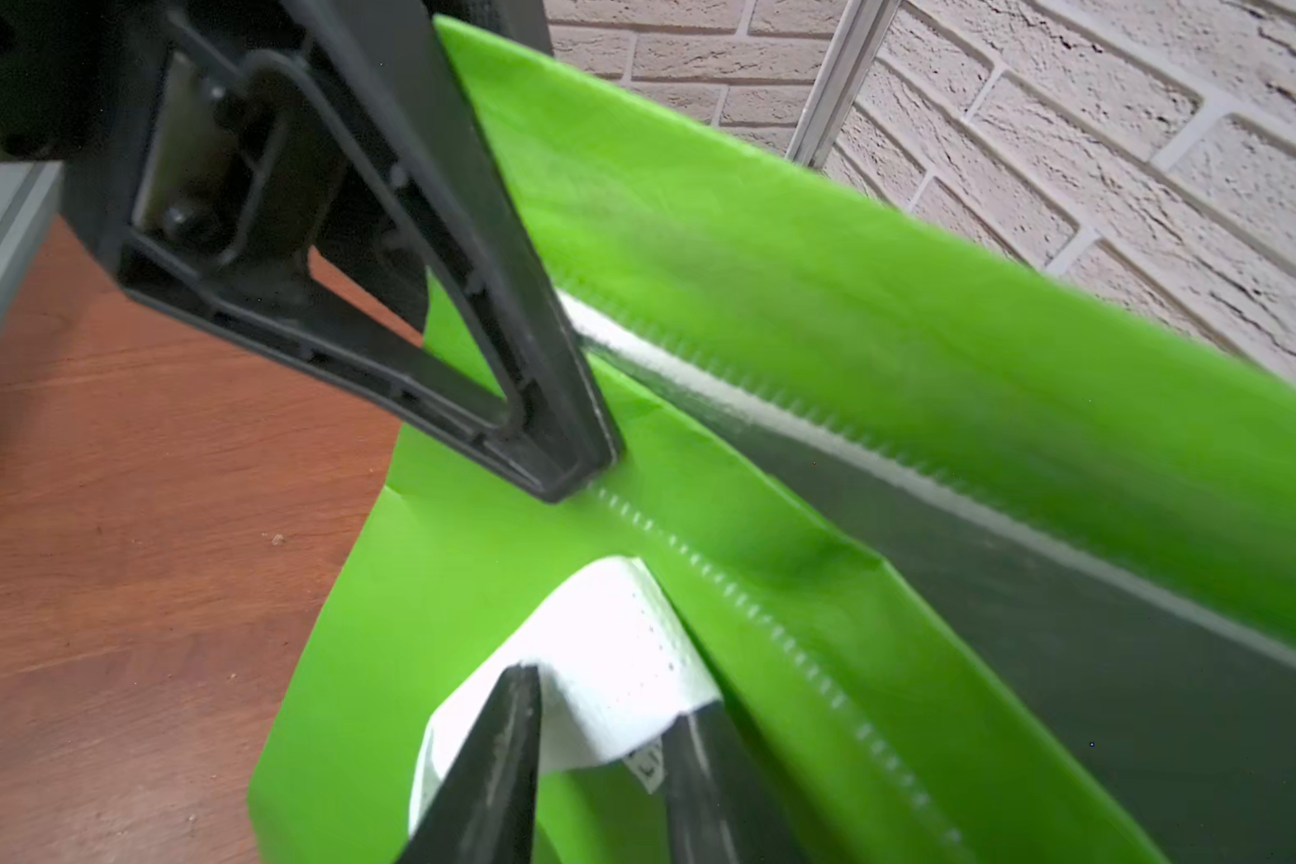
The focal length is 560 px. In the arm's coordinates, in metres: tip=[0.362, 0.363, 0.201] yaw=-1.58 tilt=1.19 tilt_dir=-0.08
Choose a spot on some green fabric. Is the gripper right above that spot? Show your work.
Green fabric: pixel (1157, 454)
Going straight down, the gripper lands at: (608, 699)
Offset right in the image ≈ 0.044 m
Offset up in the image ≈ 0.007 m
Image right, in the arm's axes = (cos(yaw), sin(yaw)) = (cos(-1.58), sin(-1.58)) = (-0.009, -1.000)
Image up, in the arm's axes = (-sin(yaw), cos(yaw)) = (1.000, -0.009)
Move = offset right * image right + offset up * image up = 0.044 * (-0.009, -1.000) + 0.007 * (1.000, -0.009) = (0.007, -0.044) m
Goal = tip + move = (0.362, 0.363) + (0.007, -0.044) = (0.369, 0.319) m
Length of the move = sqrt(0.007^2 + (-0.044)^2) = 0.045 m
Lined up (within 0.02 m)? 0.045 >= 0.02, so no
